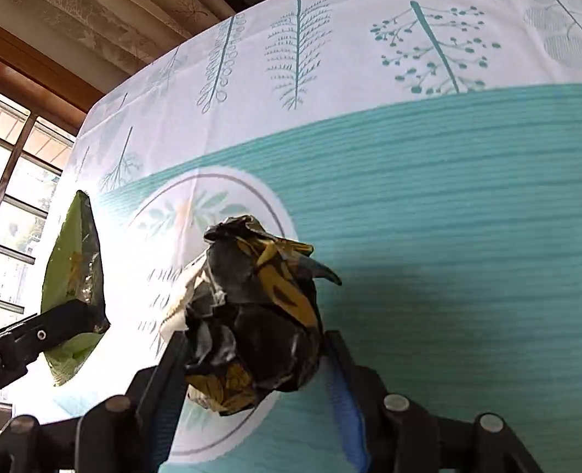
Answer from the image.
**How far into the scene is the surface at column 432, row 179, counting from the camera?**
around 15 centimeters

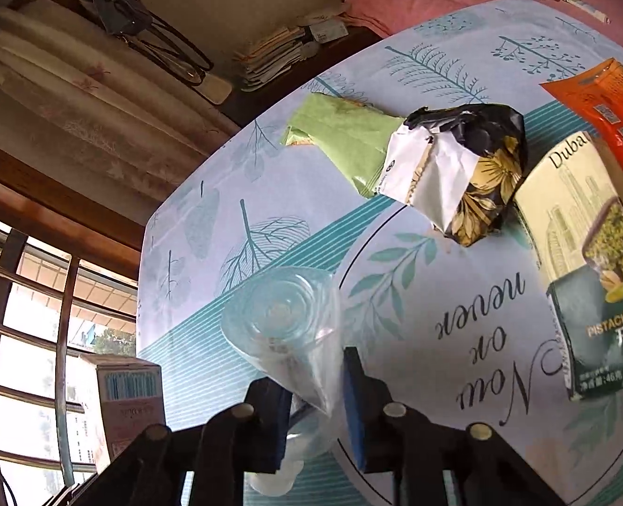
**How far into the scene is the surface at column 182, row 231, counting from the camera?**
around 31 centimeters

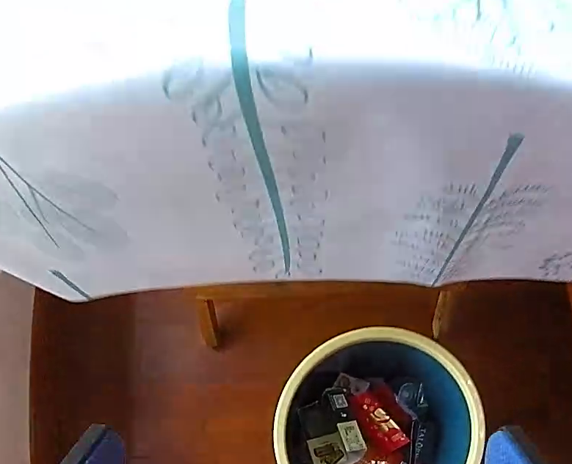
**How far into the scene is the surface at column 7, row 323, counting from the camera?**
around 60 centimeters

